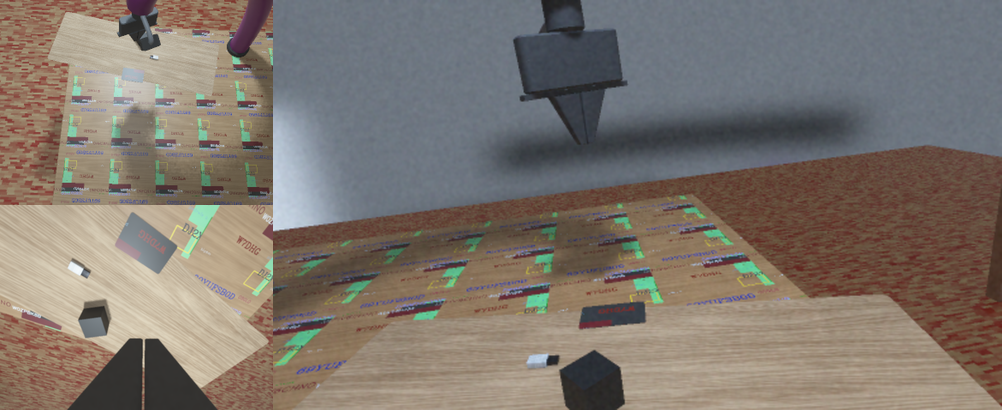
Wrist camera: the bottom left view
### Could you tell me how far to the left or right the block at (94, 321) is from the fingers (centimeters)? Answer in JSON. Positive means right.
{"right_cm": -8.9}

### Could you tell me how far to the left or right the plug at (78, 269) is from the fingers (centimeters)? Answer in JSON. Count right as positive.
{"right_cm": -10.8}

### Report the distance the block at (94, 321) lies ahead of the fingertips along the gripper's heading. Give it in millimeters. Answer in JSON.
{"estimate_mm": 187}

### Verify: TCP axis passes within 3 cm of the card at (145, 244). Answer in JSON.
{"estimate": true}

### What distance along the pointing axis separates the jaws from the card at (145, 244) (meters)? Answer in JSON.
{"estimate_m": 0.227}

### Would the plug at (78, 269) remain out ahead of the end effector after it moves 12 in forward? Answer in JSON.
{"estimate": false}

